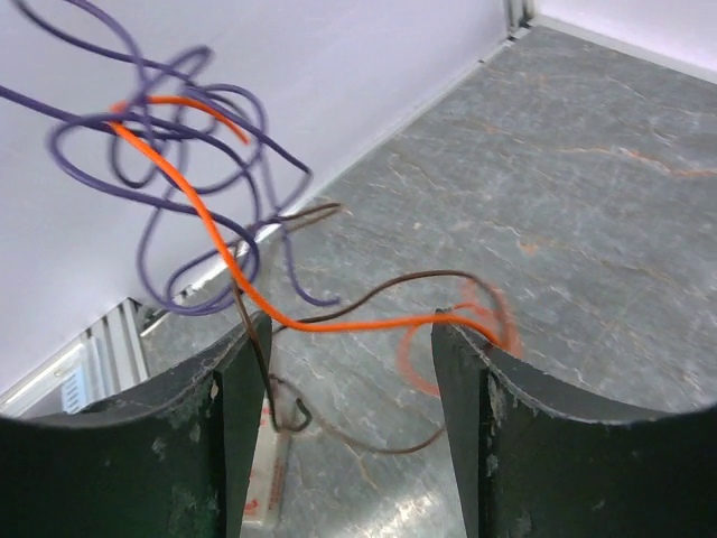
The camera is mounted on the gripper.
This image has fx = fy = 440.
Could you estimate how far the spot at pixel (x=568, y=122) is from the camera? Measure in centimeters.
Around 49.9 centimeters.
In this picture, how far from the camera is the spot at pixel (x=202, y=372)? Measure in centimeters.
Estimated at 9.3 centimeters.
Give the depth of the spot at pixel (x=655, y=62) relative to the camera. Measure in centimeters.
It's roughly 49.6 centimeters from the lens.
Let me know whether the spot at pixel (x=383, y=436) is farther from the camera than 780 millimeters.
no
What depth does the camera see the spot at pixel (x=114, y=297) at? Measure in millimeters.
Maybe 635 millimeters.
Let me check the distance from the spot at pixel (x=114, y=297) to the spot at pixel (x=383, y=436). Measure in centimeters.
~45.9 centimeters
